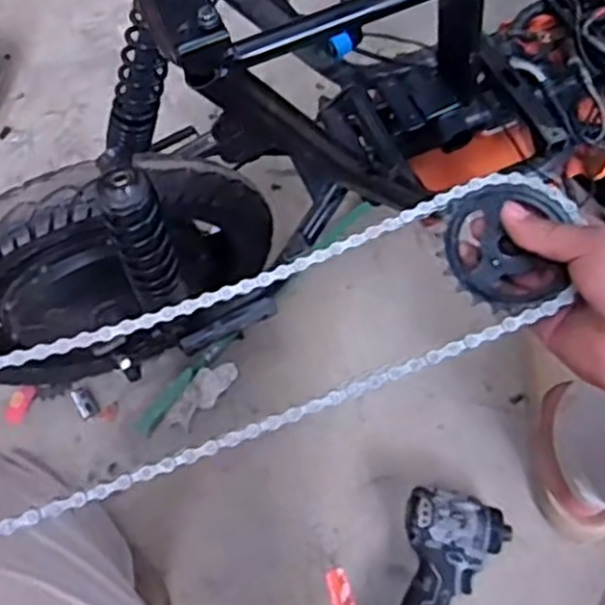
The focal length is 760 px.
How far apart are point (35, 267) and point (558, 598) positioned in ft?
2.180

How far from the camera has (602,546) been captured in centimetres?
92.0

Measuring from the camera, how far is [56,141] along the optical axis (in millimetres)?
1089

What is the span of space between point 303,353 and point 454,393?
193 millimetres

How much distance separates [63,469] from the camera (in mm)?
956

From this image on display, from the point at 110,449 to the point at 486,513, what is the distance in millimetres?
440

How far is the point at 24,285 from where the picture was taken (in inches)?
29.06

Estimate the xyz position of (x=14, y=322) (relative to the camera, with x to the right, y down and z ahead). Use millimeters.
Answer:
(-295, 17, 774)

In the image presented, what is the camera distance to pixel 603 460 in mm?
786

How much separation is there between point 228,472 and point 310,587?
15.0cm

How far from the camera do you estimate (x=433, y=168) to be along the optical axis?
2.895ft

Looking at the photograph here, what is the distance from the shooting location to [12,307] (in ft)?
2.476

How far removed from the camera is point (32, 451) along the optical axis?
38.04 inches

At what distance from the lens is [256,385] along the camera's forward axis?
39.67 inches

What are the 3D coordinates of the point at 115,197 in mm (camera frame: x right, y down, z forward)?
(-135, -77, 531)

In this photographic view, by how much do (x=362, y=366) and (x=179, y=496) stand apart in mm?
271

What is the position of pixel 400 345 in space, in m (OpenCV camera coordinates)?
(0.122, 0.047, 1.005)

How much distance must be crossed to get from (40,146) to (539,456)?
0.790 m
